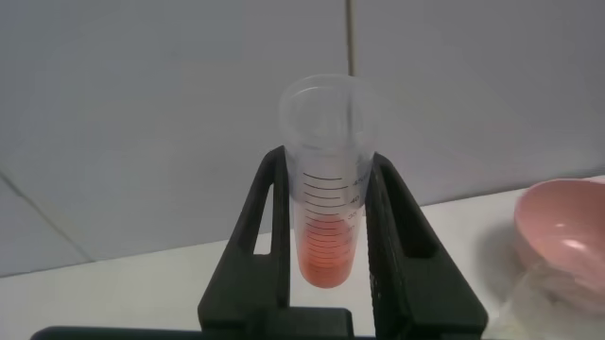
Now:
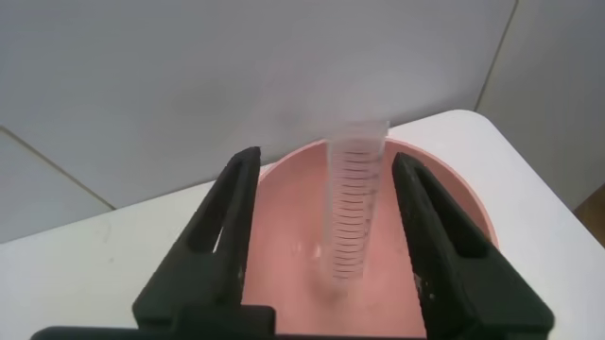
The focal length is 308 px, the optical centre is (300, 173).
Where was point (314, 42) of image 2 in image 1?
[545, 125]
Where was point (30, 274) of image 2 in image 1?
hidden
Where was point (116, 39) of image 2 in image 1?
[454, 112]
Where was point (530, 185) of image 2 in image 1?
out of view
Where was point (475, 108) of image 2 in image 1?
out of view
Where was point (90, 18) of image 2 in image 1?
[451, 101]
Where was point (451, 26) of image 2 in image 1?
out of view
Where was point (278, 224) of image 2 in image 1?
[529, 230]
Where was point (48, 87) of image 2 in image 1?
[403, 133]
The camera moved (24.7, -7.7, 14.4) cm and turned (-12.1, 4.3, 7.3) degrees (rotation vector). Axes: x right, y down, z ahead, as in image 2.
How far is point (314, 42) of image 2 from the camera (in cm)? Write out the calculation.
Match in image 1: (545, 125)
Lens distortion: small
Corrected for the turn = (545, 125) rotated by (12.1, -4.3, -7.3) degrees = (512, 29)
Parallax in x = 512 - 314 = 198 px
Pixels from centre = 512 - 300 = 212 px
Depth = (focal length * move right - pixels from centre * move ahead) / parallax = (308 * 24.7 - 212 * 14.4) / 198 = (7607.6 - 3052.8) / 198 = 4554.8 / 198 = 23.0 cm
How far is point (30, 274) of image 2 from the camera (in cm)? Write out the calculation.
Match in image 1: hidden, so can't triangulate
Depth: about 28.0 cm
